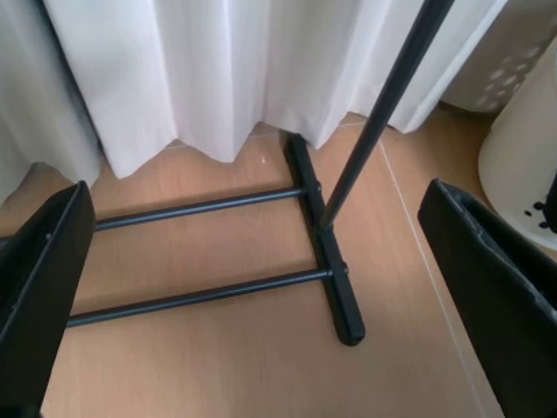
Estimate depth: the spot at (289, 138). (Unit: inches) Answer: 35.3 in
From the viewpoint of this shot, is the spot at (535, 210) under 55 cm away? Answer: no
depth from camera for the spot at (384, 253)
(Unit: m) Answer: 0.838 m
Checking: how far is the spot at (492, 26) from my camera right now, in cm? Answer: 78.1 cm
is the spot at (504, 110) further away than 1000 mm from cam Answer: no
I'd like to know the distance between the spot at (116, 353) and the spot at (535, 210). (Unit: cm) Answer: 73.2 cm
